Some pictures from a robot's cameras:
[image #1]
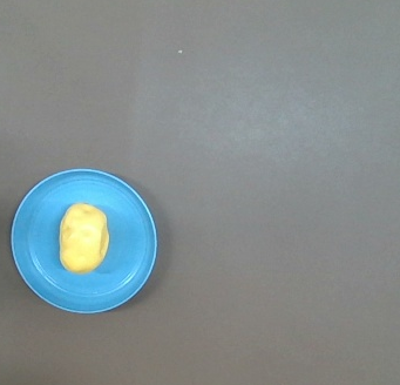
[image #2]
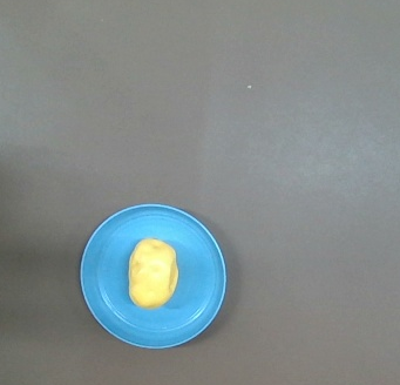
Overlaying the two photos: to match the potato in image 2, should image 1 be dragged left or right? Right.
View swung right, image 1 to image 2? No.
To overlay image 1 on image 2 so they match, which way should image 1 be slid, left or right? Right.
